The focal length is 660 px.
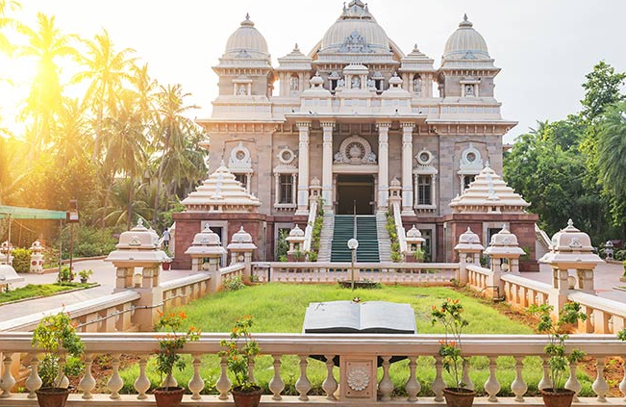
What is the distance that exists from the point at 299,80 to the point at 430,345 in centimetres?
3515

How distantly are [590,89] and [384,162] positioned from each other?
36.7 meters

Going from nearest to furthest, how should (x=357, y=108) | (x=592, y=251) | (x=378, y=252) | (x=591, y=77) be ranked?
(x=592, y=251)
(x=378, y=252)
(x=357, y=108)
(x=591, y=77)

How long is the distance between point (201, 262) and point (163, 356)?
1241 cm

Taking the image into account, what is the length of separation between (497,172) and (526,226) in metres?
8.60

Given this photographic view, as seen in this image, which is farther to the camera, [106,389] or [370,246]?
[370,246]

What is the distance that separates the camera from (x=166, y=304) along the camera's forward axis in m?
14.2

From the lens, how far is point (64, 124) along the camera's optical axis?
4592 cm

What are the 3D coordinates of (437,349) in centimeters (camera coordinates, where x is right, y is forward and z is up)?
(134, 719, -157)

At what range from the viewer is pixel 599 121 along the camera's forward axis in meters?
46.5

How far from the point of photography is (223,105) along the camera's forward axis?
126 feet

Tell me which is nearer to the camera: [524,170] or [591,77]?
[524,170]

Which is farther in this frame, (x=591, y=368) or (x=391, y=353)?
(x=591, y=368)

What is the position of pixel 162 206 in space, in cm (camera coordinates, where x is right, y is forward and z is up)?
(-1209, 5442, -18)

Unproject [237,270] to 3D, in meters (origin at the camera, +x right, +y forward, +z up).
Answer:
(-2.40, 21.80, -2.15)

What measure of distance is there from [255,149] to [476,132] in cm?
1261

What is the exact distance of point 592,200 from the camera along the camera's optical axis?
46.2 m

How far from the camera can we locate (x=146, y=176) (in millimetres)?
55117

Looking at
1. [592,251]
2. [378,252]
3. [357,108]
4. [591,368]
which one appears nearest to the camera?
[591,368]

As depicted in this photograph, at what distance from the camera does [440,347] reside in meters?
7.08

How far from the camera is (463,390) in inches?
271

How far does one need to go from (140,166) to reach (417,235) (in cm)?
2798

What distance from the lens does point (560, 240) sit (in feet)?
41.4
